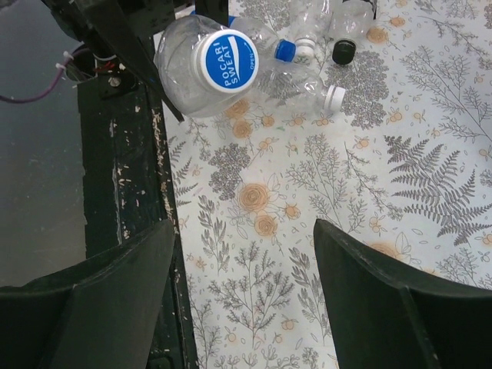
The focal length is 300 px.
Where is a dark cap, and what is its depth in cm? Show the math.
Pixel: (344, 50)
Endpoints: (340, 63), (346, 40)
Size in the image = √((346 − 340)² + (63 − 40)²) = 24 px
Physical size ≈ 3.1 cm
Distance = focal length × physical size / size in the image = 300 × 3.1 / 24 = 38.8 cm
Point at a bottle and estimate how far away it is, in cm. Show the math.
Pixel: (354, 15)
Endpoints: (332, 19), (364, 35)
Size in the image = √((364 − 332)² + (35 − 19)²) = 36 px
Physical size ≈ 5.0 cm
Distance = focal length × physical size / size in the image = 300 × 5.0 / 36 = 41.7 cm
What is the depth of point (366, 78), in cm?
43.1
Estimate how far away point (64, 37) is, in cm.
58.8
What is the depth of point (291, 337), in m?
0.341
